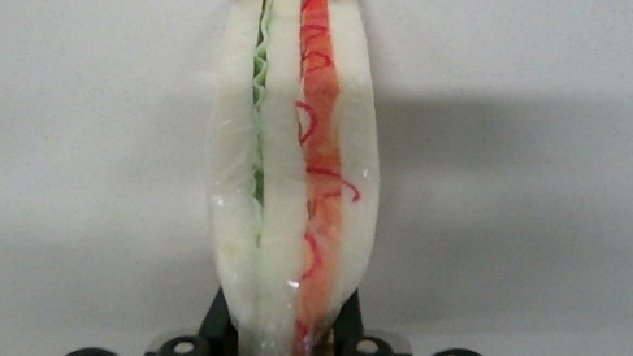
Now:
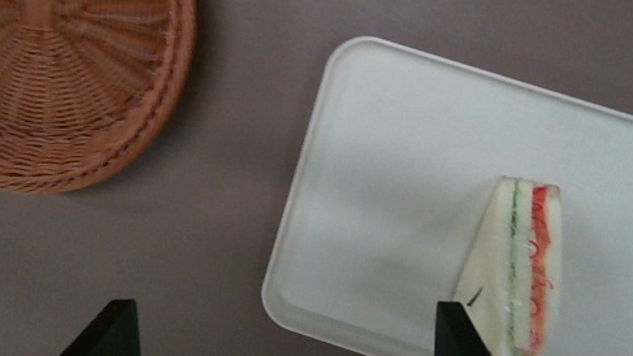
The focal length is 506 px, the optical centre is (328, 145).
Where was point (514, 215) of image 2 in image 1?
[259, 60]
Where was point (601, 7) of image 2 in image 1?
out of view
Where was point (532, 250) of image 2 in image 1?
[301, 119]
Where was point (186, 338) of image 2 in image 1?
out of view
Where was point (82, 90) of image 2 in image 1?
out of view
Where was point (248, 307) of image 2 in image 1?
out of view
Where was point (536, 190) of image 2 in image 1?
out of view
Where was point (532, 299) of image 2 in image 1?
[311, 231]
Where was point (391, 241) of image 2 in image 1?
[83, 192]
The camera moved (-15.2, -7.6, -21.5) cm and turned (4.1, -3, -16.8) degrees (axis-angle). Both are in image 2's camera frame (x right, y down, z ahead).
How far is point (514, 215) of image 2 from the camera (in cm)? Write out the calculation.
In image 1: (259, 60)
Lens distortion: small
Without the rotation = (259, 60) rotated by (-4.1, 3, 16.8) degrees = (308, 84)
Shift in x = 308 - 514 = -206 px
Pixels from centre = 308 - 328 = -20 px
Depth = (focal length * move right - pixels from centre * move ahead) / shift = (506 * (-15.2) - (-20) * (-21.5)) / (-206) = (-7691.2 - 430) / (-206) = -8121.2 / (-206) = 39.4 cm
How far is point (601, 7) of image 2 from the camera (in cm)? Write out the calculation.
In image 1: out of view, so can't triangulate
Depth by eye ≈ 38.5 cm
